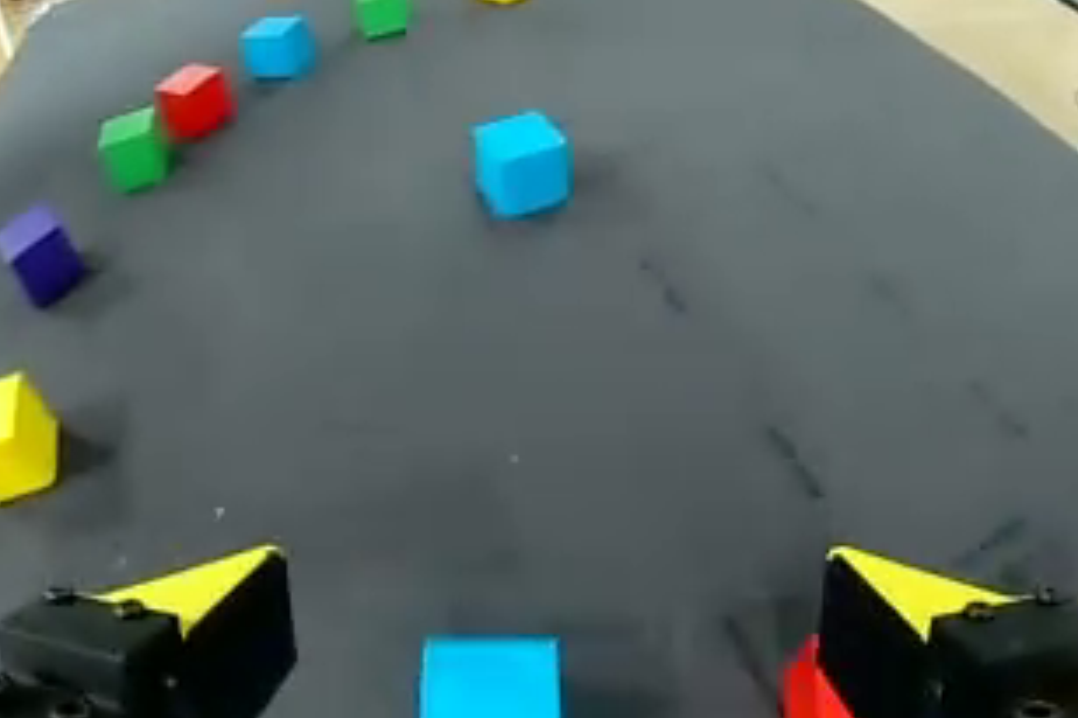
For the yellow cube at pixel (5, 429) to reach the small blue cube at pixel (526, 169), which vertical direction in the image does it need to move? Answer: Up.
For the green cube at pixel (134, 148) to end up at the small blue cube at pixel (526, 169), does it shift right or left? Answer: Right.
For a robot that picked up the yellow cube at pixel (5, 429), which way would it carry it to reach the small blue cube at pixel (526, 169), left or right in the frame? Answer: Right.
To get the purple cube at pixel (36, 246) over to the small blue cube at pixel (526, 169), would it have to go right or left in the image? Answer: Right.
Does the green cube at pixel (134, 148) need to move down or up in the image so that it reaches the yellow cube at pixel (5, 429)? Answer: Down.
The yellow cube at pixel (5, 429) is the goal; which way does the small blue cube at pixel (526, 169) move relative to the camera: farther or closer? Answer: Closer.
